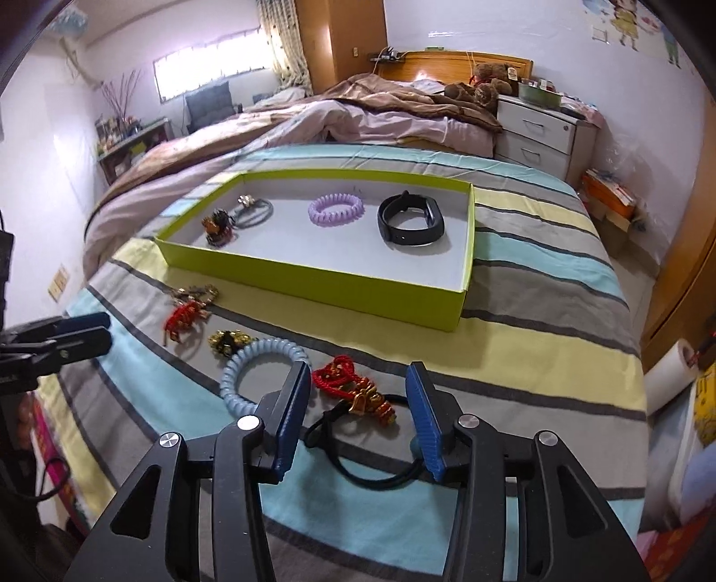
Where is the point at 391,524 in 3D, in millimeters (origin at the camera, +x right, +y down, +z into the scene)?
(16, 98, 90)

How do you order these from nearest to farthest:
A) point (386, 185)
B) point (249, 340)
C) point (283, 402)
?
point (283, 402)
point (249, 340)
point (386, 185)

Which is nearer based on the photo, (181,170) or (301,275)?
(301,275)

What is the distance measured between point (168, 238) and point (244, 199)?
0.096m

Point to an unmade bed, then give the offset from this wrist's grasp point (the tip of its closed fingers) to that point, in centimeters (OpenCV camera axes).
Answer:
(358, 108), offset (1.0, -76.3, 72.8)

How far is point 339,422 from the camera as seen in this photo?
0.127 meters

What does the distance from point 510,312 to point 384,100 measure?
45.30 inches

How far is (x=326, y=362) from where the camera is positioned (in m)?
0.153

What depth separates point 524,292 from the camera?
0.560ft

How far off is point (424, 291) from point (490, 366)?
58 mm

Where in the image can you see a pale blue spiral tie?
(262,372)

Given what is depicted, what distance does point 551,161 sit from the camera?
33.04 inches

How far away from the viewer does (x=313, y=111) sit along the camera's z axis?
70.0cm

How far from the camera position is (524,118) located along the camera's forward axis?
2.701ft

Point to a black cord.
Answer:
(358, 475)

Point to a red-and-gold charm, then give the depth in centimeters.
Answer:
(363, 396), 12.1 centimeters

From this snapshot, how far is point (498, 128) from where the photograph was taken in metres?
0.950

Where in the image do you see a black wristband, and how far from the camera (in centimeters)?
(410, 220), 24.1 centimeters

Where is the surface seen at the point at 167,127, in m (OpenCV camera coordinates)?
(-1.749, -1.608, 1.731)

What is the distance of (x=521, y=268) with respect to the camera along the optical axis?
0.187m

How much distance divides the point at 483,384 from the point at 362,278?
88 millimetres

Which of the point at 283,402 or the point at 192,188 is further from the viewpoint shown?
the point at 192,188

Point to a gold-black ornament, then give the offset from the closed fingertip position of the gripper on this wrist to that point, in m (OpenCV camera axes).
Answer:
[228,343], offset (-0.079, -0.011, 0.026)
